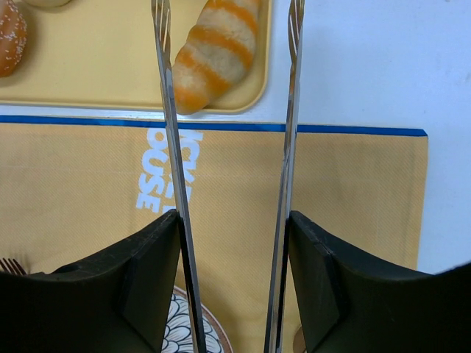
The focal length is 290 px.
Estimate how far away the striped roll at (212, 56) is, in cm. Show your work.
True size ≈ 6.6 cm
Edge pixels: (177, 53), (253, 60)
Apparent size = √((253 − 177)² + (60 − 53)²) = 76 px
Distance = focal length × true size / apparent size = 290 × 6.6 / 76 = 25.2 cm
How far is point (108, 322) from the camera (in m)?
0.067
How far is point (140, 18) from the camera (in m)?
0.273
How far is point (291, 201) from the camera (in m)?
0.276
